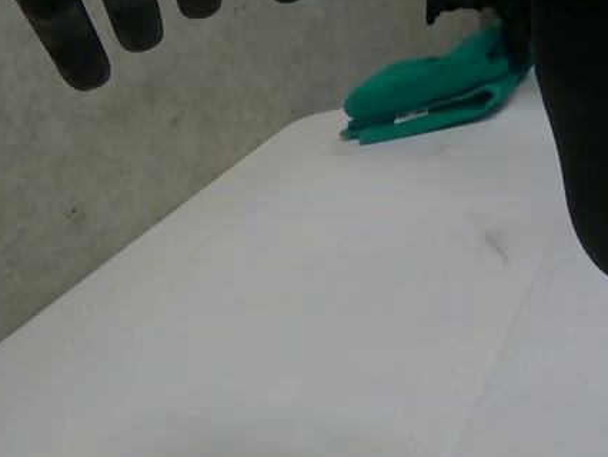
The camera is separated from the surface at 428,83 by 65.6 cm.
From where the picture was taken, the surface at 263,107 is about 93.9 cm away.
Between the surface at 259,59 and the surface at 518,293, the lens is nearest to the surface at 518,293.
